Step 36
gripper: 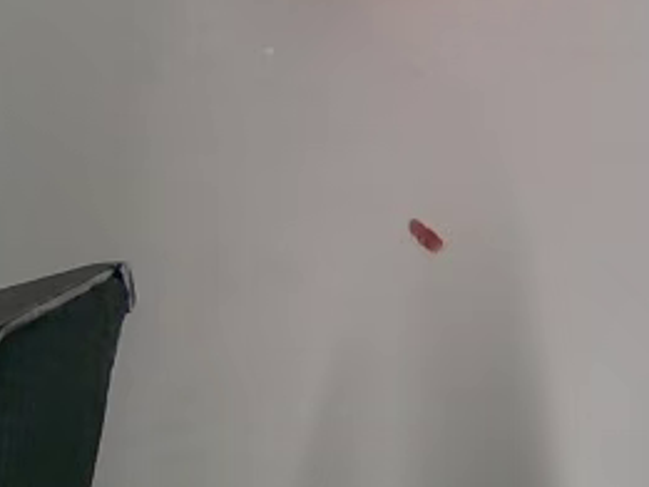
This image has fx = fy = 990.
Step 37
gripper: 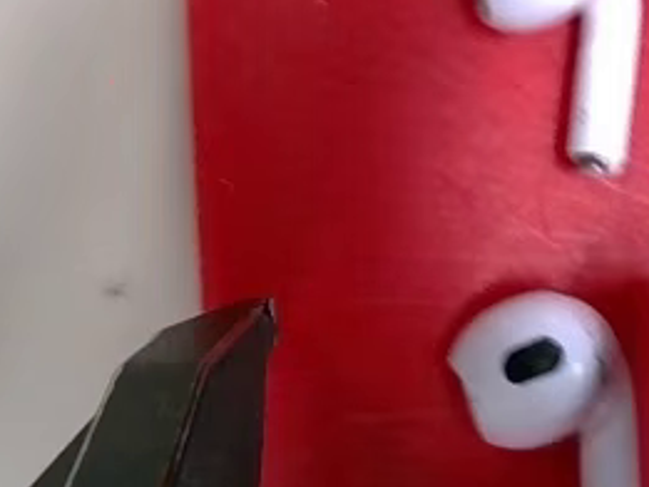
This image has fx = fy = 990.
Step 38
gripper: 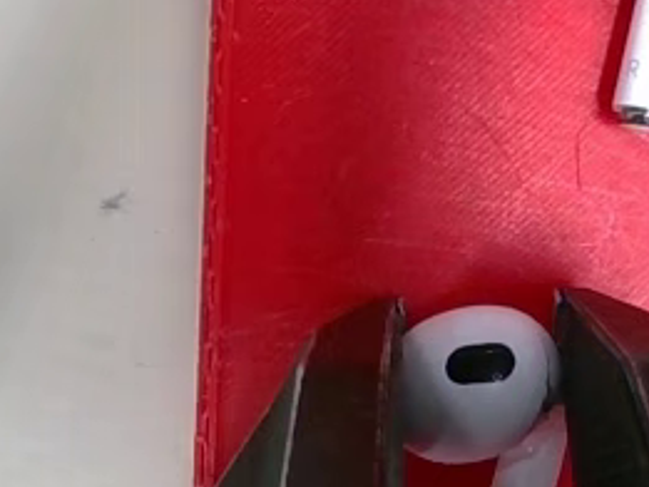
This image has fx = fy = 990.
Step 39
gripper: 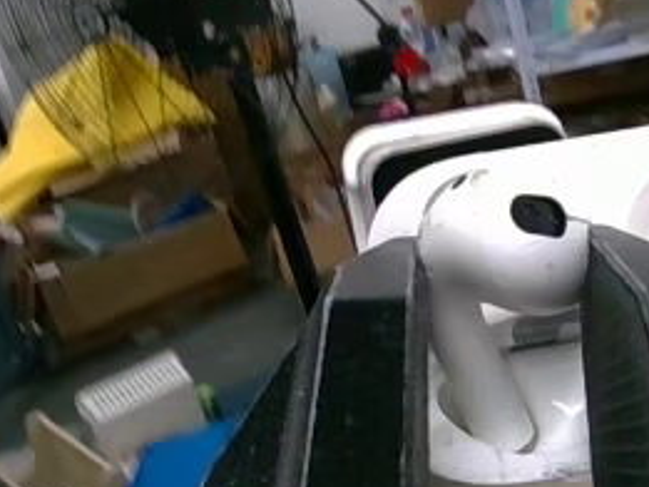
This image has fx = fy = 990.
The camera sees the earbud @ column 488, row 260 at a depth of 3.5 in.
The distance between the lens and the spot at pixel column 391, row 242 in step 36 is 6.5 in.
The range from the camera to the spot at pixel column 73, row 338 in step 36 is 3.5 in.
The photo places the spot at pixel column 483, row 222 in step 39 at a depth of 3.6 in.
